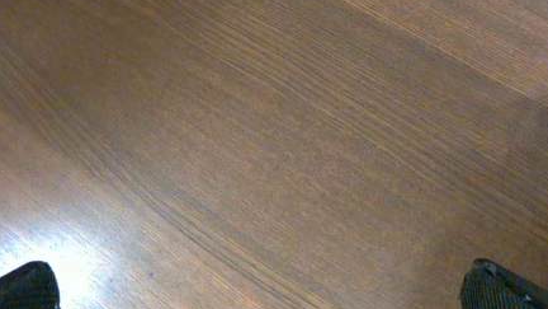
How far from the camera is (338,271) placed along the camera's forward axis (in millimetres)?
373

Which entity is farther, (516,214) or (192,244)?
(192,244)

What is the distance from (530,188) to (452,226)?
7.1 centimetres

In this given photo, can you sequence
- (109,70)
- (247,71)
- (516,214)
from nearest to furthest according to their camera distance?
1. (516,214)
2. (247,71)
3. (109,70)

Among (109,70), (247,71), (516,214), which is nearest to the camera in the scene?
(516,214)

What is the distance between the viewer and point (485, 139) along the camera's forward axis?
1.169 feet

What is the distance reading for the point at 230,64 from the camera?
40.2 centimetres

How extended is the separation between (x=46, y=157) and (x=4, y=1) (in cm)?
19.2

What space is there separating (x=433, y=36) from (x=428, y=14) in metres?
0.021

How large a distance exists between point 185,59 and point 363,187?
0.214m

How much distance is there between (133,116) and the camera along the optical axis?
418 mm

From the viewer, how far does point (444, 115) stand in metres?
0.363

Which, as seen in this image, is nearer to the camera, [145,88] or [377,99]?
[377,99]

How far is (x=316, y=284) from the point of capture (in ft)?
1.233

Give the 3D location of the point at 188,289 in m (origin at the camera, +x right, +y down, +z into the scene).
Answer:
(-0.082, 0.128, 0.397)

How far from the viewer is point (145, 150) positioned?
0.414 metres

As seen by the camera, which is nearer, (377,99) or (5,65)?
(377,99)

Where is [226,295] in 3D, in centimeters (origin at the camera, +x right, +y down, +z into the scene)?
(-4.5, 13.1, 39.0)

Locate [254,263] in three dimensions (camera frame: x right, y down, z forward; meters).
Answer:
(-0.019, 0.101, 0.387)

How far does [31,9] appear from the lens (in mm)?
449

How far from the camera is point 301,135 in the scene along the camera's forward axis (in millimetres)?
386

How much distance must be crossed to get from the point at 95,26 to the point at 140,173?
0.169m
